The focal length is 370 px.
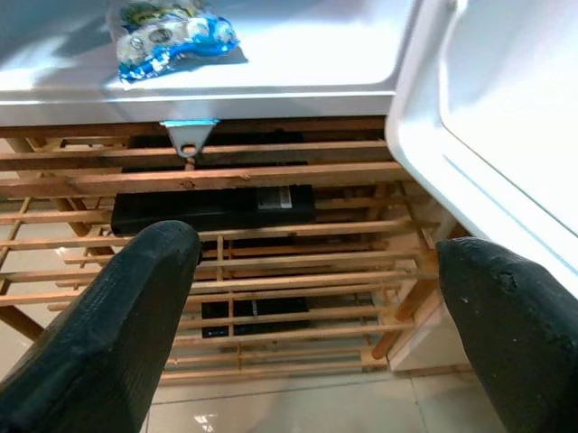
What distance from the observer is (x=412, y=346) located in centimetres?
71.2

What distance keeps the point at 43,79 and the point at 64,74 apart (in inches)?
0.66

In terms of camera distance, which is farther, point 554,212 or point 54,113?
point 54,113

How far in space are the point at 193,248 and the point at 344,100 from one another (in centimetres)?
25.9

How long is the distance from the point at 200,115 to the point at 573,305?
30.1 cm

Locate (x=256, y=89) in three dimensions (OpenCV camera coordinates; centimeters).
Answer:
(-2.8, -10.3, 31.3)

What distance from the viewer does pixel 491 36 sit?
7.06 inches

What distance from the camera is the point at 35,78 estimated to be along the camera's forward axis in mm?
308

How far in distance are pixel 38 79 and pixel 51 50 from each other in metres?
0.05

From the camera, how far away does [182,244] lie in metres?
0.09

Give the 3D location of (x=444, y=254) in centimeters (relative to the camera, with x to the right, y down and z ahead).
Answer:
(4.1, 1.2, 9.7)

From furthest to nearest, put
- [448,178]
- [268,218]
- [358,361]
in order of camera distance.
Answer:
1. [358,361]
2. [268,218]
3. [448,178]

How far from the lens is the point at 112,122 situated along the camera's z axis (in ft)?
1.03

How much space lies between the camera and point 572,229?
166mm

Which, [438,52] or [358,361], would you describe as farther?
[358,361]

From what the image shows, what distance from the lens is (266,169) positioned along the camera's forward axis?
298mm

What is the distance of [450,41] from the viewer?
0.18 metres

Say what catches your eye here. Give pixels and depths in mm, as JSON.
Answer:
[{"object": "bag", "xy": [172, 35], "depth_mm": 299}]
